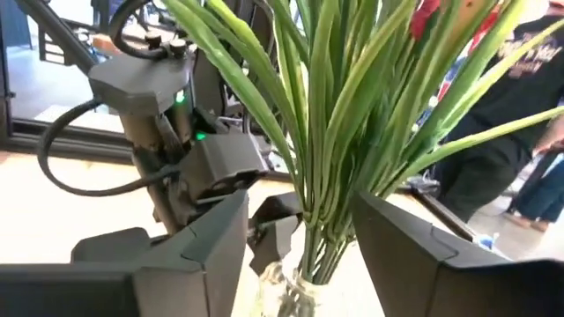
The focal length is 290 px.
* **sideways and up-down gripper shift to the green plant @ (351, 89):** Right by 0.5 inches, up by 1.7 inches
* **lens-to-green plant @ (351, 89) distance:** 3.6 inches
